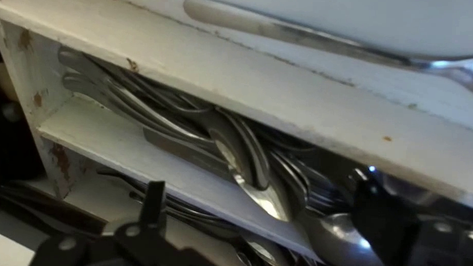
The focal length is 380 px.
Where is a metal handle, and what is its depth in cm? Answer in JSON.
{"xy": [211, 11], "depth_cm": 16.7}
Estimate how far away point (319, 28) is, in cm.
15.4
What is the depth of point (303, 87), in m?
0.161
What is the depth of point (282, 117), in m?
0.151
